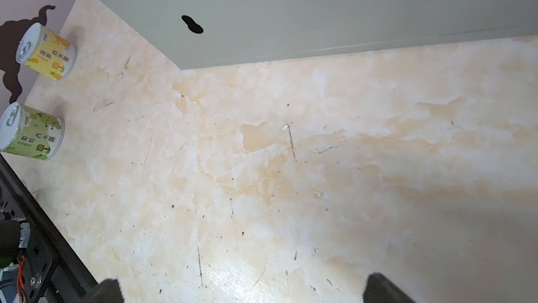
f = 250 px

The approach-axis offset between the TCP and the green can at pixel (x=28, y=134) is 291 mm.
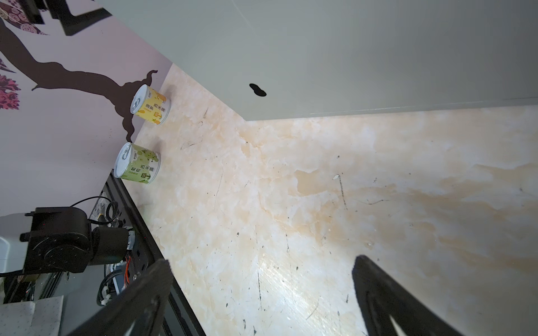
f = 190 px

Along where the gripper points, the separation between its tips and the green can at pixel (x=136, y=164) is 291 mm.
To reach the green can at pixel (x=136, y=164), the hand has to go left.
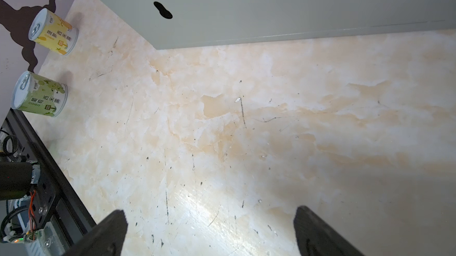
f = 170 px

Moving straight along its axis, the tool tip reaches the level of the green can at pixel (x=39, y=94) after 266 mm.
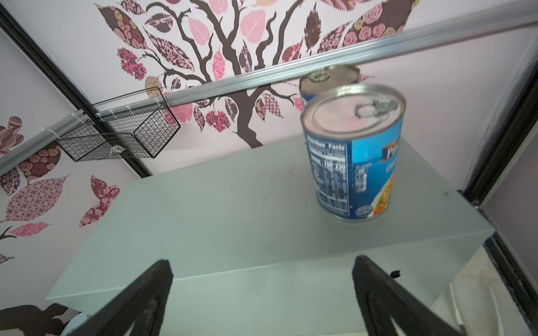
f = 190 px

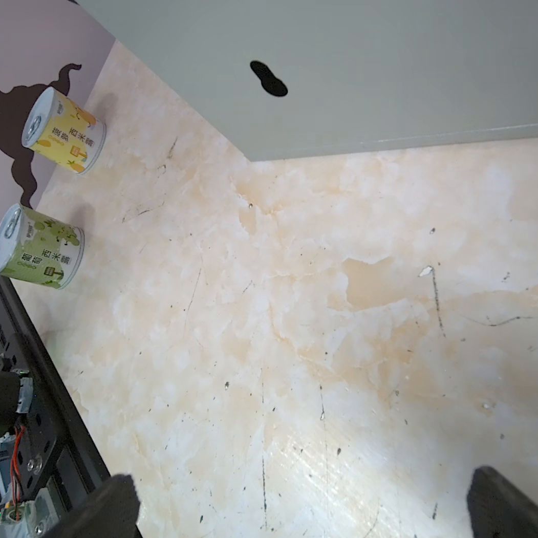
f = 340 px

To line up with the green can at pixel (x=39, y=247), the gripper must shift left.
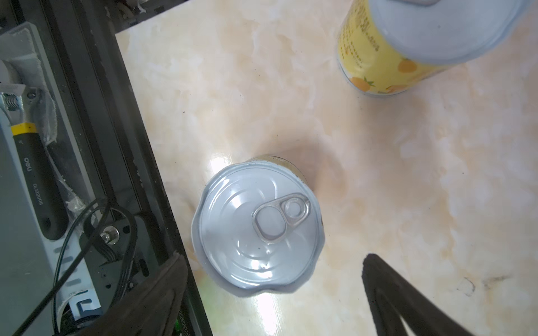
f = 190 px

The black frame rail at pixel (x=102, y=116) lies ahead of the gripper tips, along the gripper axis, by 109 mm.
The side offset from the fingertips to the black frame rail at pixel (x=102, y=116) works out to 153 mm left.
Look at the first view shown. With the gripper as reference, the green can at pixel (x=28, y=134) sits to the left.
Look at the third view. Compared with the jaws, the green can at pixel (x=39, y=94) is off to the left.
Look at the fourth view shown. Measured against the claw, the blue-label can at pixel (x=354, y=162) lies right.
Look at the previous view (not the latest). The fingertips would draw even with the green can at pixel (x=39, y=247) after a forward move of 288 mm.
